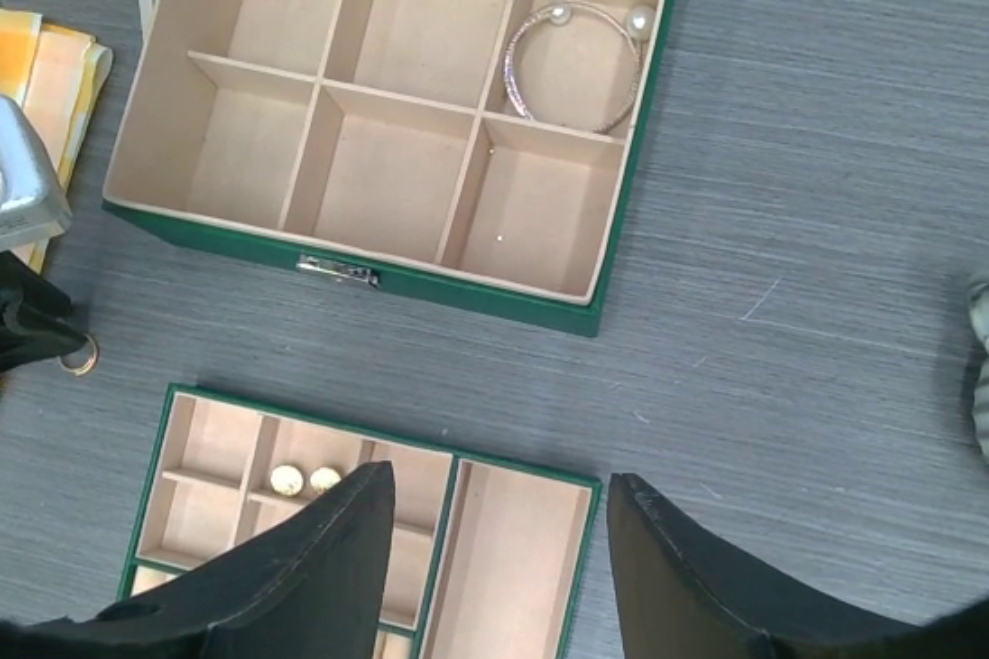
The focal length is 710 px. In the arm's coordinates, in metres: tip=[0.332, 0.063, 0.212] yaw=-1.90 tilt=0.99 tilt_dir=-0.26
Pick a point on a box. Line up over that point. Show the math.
Box: pixel (323, 125)
Going straight down, the gripper lands at: (547, 484)
Error right in the picture ≈ -0.108 m
Error up in the picture ≈ 0.172 m
Picture right, in the arm's axes = (cos(yaw), sin(yaw)) = (cos(-1.90), sin(-1.90)) = (-0.323, -0.946)
Picture up, in the arm's axes = (-sin(yaw), cos(yaw)) = (0.946, -0.323)
Move = error right * picture right + error up * picture up = -0.108 * (-0.323, -0.946) + 0.172 * (0.946, -0.323) = (0.198, 0.047) m
Goal = tip + move = (0.332, 0.063) + (0.198, 0.047) = (0.530, 0.110) m
Distance to move = sqrt(0.198^2 + 0.047^2) = 0.204 m
Already lined up (within 0.02 m)? 0.204 >= 0.02, so no
